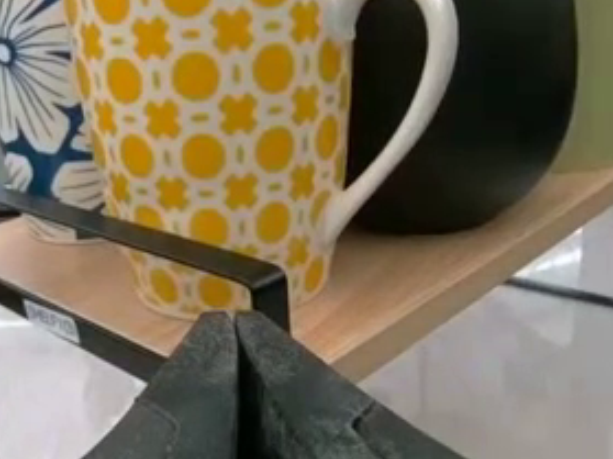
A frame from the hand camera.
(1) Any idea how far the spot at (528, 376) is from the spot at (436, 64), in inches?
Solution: The distance is about 12 in.
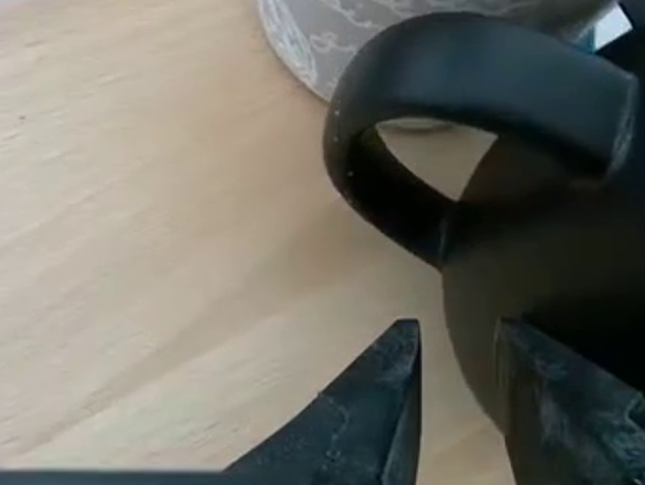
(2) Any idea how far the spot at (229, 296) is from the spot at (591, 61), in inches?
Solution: The distance is about 4 in.
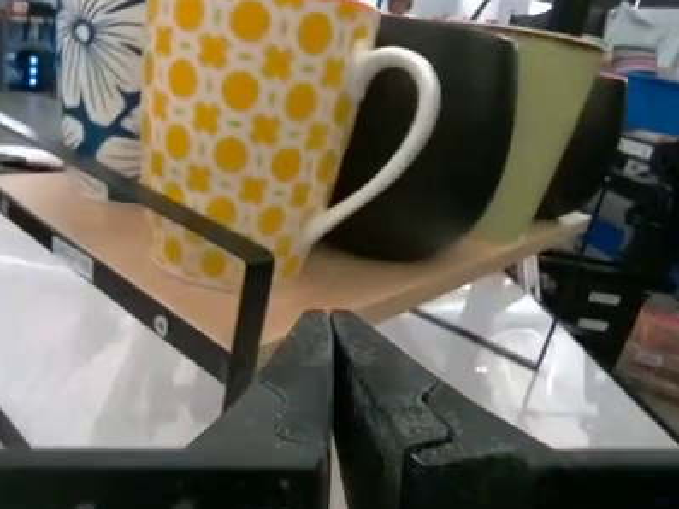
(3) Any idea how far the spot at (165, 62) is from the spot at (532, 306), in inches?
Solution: The distance is about 23 in.
